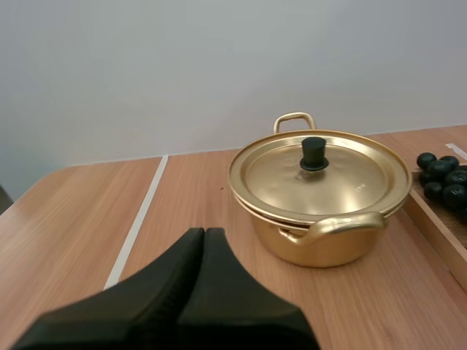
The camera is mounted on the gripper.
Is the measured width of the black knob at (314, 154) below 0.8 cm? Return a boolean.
false
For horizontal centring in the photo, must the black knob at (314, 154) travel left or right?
left
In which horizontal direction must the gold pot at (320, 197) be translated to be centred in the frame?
left
